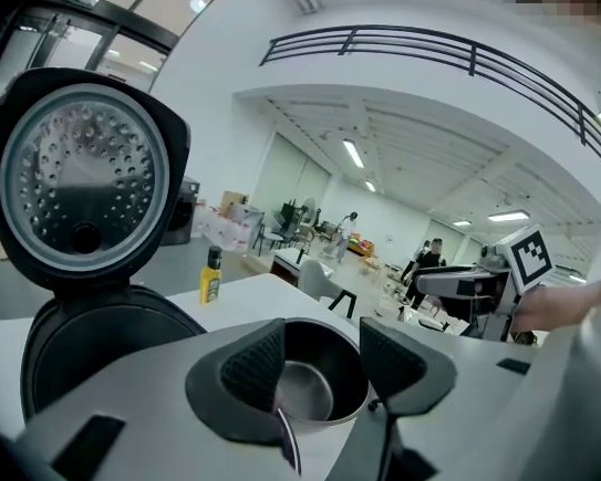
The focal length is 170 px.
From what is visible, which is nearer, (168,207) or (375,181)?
(168,207)

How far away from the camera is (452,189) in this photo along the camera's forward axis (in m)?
2.58

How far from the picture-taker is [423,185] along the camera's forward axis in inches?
125.03

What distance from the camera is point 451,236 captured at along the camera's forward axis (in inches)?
149.40

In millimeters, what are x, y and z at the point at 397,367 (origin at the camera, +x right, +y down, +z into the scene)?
(47, 65, 63)

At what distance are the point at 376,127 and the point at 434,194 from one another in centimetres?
251.9

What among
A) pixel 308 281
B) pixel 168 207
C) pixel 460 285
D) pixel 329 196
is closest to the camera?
pixel 460 285

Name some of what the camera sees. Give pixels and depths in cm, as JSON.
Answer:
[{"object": "inner pot", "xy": [313, 380], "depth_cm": 35.5}]

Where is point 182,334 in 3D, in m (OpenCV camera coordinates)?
(-0.177, 0.137, 0.206)

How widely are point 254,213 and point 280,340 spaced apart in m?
3.21

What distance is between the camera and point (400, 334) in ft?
0.24

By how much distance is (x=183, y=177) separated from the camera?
219mm

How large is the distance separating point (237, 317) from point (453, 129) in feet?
8.47

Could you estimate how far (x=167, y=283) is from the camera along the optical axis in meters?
1.39

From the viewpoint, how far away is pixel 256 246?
3.47 metres

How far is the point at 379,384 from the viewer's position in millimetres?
77

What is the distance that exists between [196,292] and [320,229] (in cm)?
419.2

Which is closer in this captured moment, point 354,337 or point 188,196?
point 354,337
